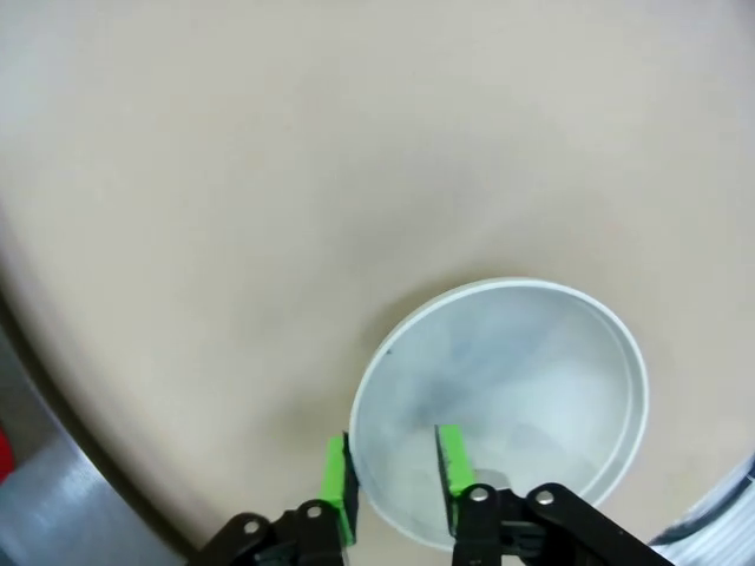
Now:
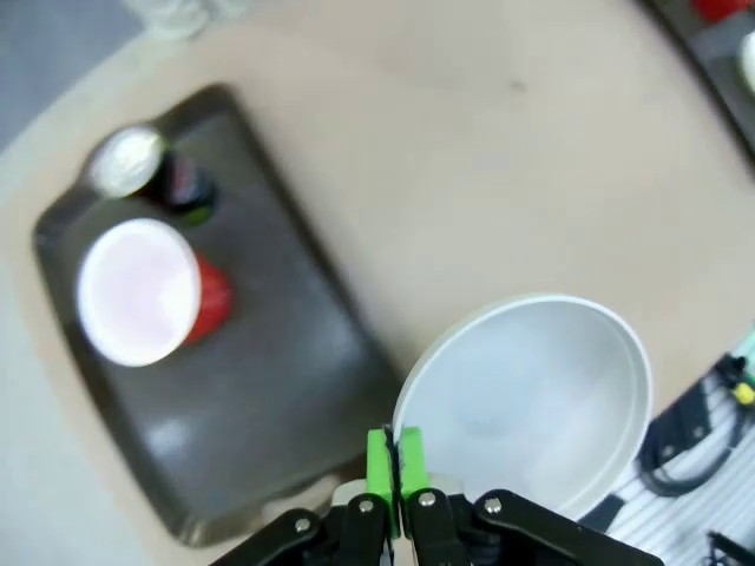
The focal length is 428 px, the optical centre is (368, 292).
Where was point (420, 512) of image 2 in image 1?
on the gripper
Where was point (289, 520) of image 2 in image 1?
on the gripper
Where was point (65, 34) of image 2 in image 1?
out of view
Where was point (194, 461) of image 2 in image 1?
out of view
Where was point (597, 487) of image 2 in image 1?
moved
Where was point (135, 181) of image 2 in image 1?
out of view
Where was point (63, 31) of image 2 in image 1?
out of view
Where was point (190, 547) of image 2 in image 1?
out of view
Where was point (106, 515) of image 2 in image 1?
out of view
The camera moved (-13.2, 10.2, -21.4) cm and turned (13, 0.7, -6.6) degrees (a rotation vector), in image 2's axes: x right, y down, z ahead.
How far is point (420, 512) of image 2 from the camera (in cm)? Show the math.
In image 1: it moves with the camera, so can't triangulate
Estimated depth ~ 8.9 cm
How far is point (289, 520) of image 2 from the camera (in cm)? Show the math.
In image 1: it moves with the camera, so can't triangulate
Estimated depth ~ 9.0 cm
